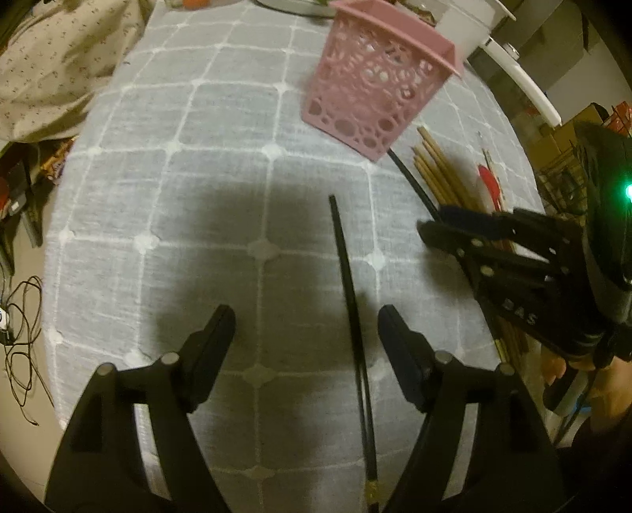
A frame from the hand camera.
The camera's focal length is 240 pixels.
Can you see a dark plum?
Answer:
nope
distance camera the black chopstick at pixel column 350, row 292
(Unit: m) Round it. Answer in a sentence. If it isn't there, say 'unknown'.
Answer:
I'd estimate 0.14 meters.
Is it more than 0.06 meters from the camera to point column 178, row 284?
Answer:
yep
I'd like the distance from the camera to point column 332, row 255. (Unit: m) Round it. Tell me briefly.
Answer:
Somewhere near 0.14 meters.
